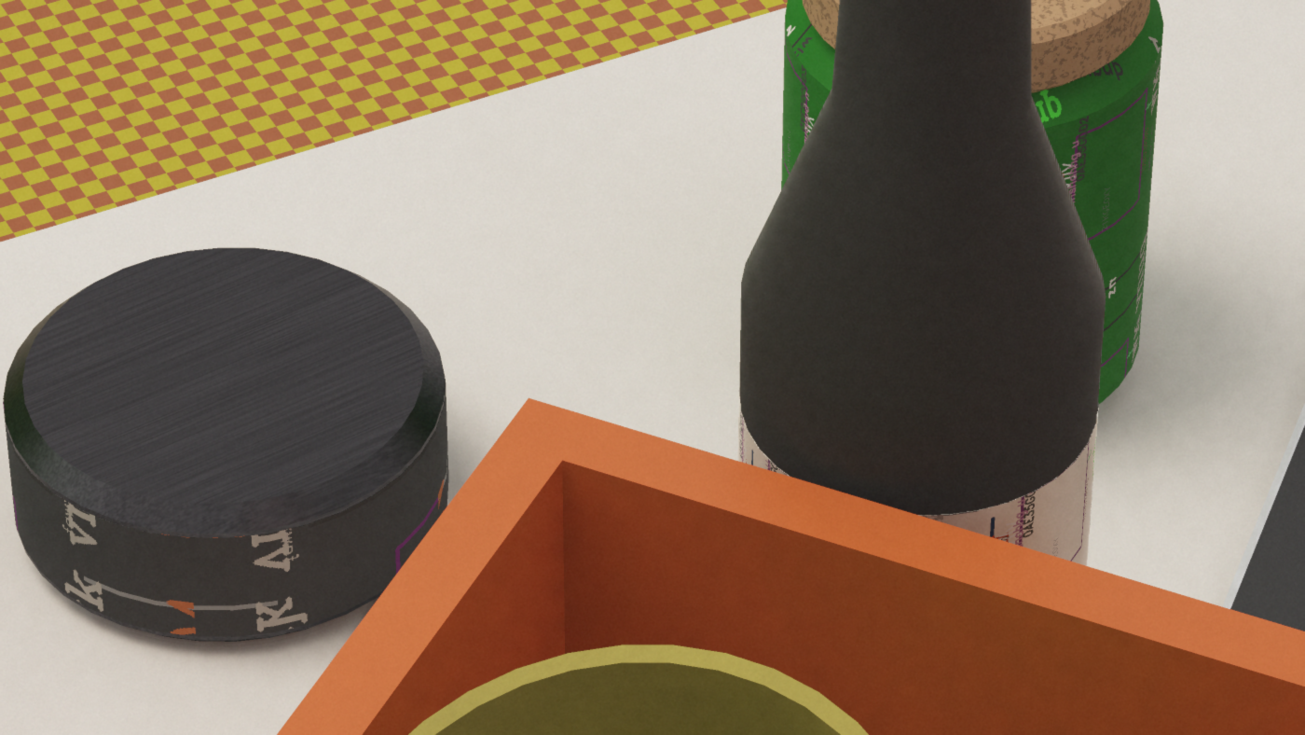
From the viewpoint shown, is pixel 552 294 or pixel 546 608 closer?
pixel 546 608

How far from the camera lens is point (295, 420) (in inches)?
39.29

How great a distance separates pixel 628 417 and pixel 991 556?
221 millimetres

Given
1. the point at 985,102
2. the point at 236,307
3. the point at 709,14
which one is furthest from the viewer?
the point at 709,14

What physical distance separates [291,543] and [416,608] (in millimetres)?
156

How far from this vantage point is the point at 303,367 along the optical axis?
1.010m

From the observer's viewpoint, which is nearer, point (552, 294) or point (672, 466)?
point (672, 466)

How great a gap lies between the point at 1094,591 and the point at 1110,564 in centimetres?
18.6

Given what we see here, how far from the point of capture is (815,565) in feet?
2.783

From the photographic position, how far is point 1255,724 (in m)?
0.827

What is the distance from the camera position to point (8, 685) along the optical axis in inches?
39.08

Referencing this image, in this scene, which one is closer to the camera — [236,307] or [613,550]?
[613,550]

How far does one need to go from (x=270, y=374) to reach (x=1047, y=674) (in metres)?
0.222

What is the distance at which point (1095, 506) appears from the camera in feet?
3.386

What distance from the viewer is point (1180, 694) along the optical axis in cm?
83.0

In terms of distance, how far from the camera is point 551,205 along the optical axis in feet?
3.628

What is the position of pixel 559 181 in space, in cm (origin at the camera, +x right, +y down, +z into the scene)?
(-2.0, -3.9, 111.2)

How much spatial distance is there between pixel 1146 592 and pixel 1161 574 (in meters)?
0.184

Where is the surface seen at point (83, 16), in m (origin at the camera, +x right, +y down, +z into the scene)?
(-0.266, -0.164, 2.456)

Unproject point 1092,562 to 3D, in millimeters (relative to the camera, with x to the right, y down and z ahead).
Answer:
(85, 38, 1019)

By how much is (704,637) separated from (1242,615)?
9.3 centimetres

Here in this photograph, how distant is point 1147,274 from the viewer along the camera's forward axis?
3.570 feet

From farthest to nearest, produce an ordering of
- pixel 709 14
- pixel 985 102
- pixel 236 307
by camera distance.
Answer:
pixel 709 14 → pixel 236 307 → pixel 985 102
